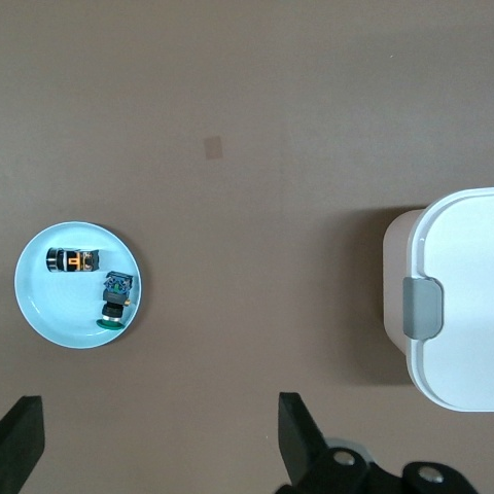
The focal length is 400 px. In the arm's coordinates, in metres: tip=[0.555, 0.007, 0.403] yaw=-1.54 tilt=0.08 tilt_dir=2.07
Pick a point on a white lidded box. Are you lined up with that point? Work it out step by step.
White lidded box: at (474, 298)
Spot straight below the gripper: (201, 259)
Error right in the image ≈ 0.286 m
Error up in the image ≈ -0.020 m
Image right, in the arm's axes = (cos(yaw), sin(yaw)) = (cos(-1.54), sin(-1.54)) = (0.031, -1.000)
Image up, in the arm's axes = (-sin(yaw), cos(yaw)) = (1.000, 0.031)
Move = error right * image right + error up * image up = 0.286 * (0.031, -1.000) + (-0.020) * (1.000, 0.031) = (-0.011, -0.287) m
Target = tip + move = (0.555, 0.007) + (-0.011, -0.287) = (0.544, -0.280) m
Length of the move = sqrt((-0.011)^2 + (-0.287)^2) = 0.287 m
Lined up (within 0.02 m)? 0.287 >= 0.02, so no
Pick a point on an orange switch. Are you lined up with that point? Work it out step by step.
Orange switch: at (74, 259)
Spot straight below the gripper: (201, 259)
Error right in the image ≈ -0.173 m
Error up in the image ≈ 0.005 m
Image right, in the arm's axes = (cos(yaw), sin(yaw)) = (cos(-1.54), sin(-1.54)) = (0.031, -1.000)
Image up, in the arm's axes = (-sin(yaw), cos(yaw)) = (1.000, 0.031)
Move = error right * image right + error up * image up = -0.173 * (0.031, -1.000) + 0.005 * (1.000, 0.031) = (0.000, 0.173) m
Target = tip + move = (0.555, 0.007) + (0.000, 0.173) = (0.555, 0.180) m
Length of the move = sqrt(0.000^2 + 0.173^2) = 0.173 m
Lined up (within 0.02 m)? 0.173 >= 0.02, so no
